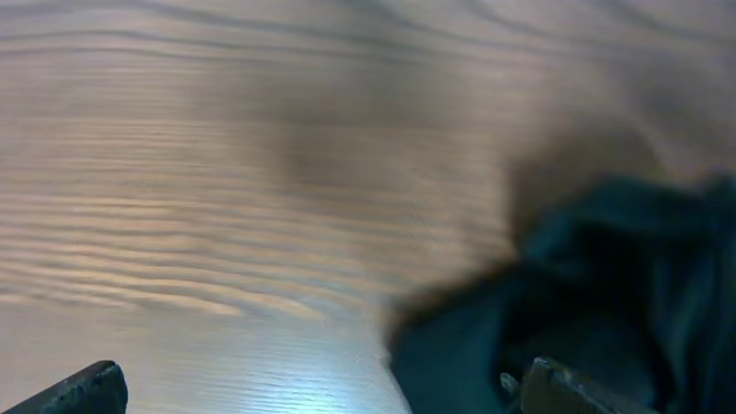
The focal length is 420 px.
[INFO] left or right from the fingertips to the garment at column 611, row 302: Right
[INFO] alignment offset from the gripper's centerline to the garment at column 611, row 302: Right: 19 centimetres, down: 9 centimetres
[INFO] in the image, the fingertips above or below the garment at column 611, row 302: Below
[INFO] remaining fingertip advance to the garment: 16 centimetres
